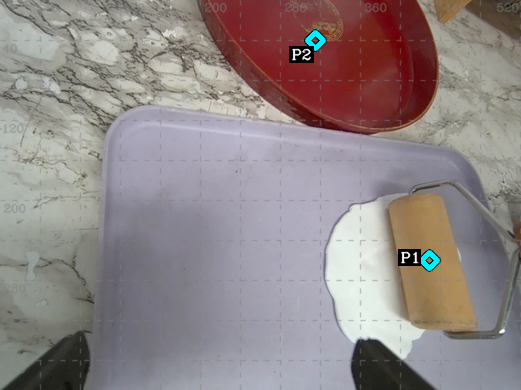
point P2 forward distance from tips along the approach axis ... 27.8 cm
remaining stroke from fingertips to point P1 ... 10.7 cm
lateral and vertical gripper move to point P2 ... right: 10.3 cm, then up: 8.4 cm
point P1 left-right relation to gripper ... right
